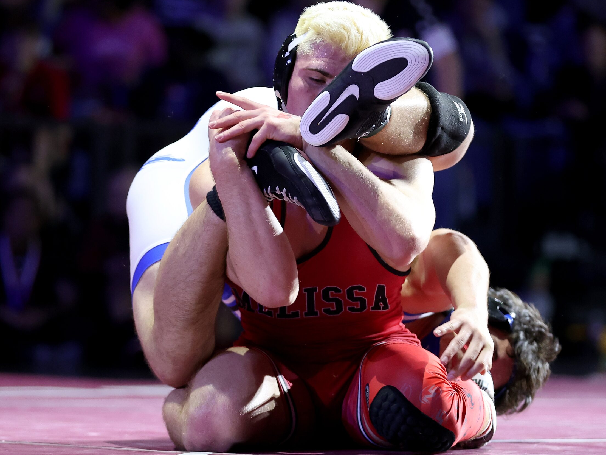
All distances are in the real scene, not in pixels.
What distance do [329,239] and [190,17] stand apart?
9956 millimetres

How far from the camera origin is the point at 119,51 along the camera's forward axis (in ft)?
43.8

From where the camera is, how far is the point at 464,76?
13.6 metres

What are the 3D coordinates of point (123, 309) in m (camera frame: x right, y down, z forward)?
(-1.03, 0.47, 11.26)

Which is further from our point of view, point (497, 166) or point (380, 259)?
point (497, 166)

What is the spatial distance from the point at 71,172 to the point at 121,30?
1696 millimetres

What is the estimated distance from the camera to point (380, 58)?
3.81 meters

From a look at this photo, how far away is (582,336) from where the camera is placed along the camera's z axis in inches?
502

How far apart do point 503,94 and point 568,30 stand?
7.25 feet

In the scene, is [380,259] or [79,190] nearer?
[380,259]

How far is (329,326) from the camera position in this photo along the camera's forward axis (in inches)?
182

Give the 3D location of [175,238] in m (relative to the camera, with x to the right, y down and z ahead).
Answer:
(-0.29, 0.02, 4.43)

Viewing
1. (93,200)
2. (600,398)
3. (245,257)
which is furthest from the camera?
(93,200)

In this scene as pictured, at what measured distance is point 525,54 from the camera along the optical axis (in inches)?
588

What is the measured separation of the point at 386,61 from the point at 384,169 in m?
0.63

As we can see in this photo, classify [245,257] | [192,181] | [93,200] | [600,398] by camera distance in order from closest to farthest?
1. [245,257]
2. [192,181]
3. [600,398]
4. [93,200]

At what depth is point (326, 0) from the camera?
13.2m

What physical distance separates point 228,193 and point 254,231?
10 cm

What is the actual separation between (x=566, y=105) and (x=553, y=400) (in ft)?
21.0

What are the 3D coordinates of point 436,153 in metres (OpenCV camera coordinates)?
(0.31, -0.17, 4.59)

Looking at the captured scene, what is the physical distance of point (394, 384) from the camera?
424 centimetres

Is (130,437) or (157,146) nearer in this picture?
(130,437)

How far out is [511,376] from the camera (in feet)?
17.4
